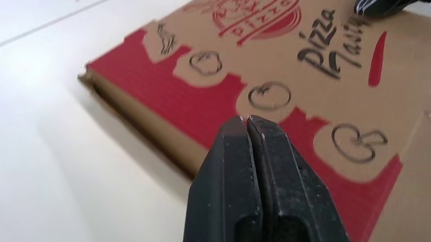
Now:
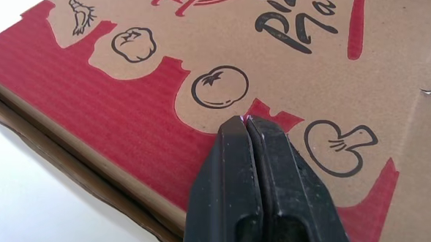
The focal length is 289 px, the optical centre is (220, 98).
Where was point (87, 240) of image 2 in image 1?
[156, 206]
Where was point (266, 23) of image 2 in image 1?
[306, 55]
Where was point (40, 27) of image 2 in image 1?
[136, 45]
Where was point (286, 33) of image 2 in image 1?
[321, 64]
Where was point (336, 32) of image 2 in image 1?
[361, 66]
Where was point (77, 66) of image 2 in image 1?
[165, 75]
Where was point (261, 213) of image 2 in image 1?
on the gripper
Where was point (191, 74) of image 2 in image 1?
[248, 86]
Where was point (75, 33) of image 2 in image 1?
[162, 53]
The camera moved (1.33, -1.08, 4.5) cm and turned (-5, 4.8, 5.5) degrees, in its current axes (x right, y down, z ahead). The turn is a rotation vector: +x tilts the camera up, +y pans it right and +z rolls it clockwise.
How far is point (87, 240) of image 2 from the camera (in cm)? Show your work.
Match in image 1: (156, 206)
Lens distortion: small
With the camera's turn undone = (156, 206) rotated by (5, -4.8, -5.5) degrees = (142, 187)
Disparity in x = 142 - 87 = 55 px
Pixels from centre = 142 - 220 = -78 px
Depth = (focal length * move right - pixels from centre * move ahead) / disparity = (289 * 1.33 - (-78) * 4.5) / 55 = (384.37 - (-351)) / 55 = 735.37 / 55 = 13.4 cm
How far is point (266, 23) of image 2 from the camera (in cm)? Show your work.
Match in image 1: (306, 55)
Lens distortion: small
With the camera's turn undone = (306, 55) rotated by (5, -4.8, -5.5) degrees = (276, 23)
Disparity in x = 276 - 266 = 10 px
Pixels from centre = 276 - 220 = 56 px
Depth = (focal length * move right - pixels from centre * move ahead) / disparity = (289 * 1.33 - 56 * 4.5) / 10 = (384.37 - 252) / 10 = 132.37 / 10 = 13.2 cm
